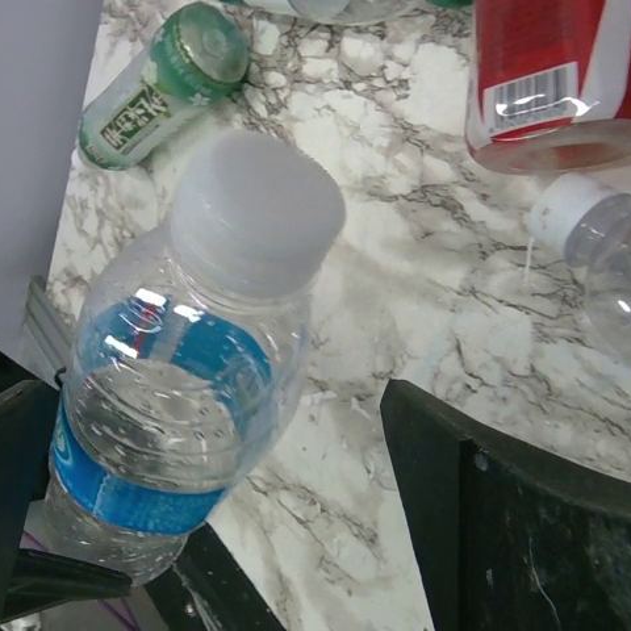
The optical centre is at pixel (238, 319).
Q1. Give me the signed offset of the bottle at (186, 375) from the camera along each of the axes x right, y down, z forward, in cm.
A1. (-1.2, 1.3, 13.2)

